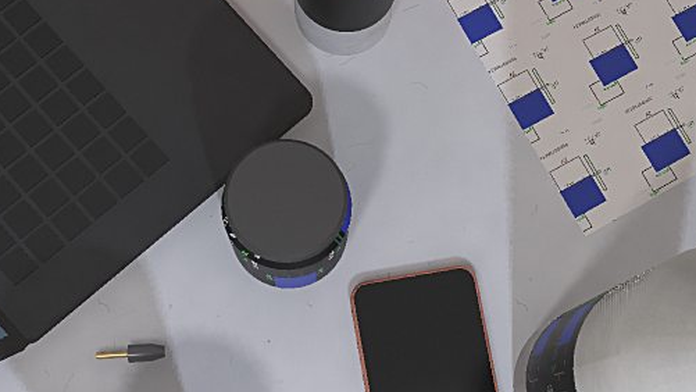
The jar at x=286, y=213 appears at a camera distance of 56.7 cm.
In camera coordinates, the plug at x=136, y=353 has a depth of 63.5 cm.
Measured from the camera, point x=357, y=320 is 64.5 cm away.
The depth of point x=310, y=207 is 56.8 cm.
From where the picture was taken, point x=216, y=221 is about 66.3 cm away.
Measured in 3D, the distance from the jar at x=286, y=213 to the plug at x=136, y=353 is 13.7 cm.
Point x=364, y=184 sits 67.1 cm from the camera.
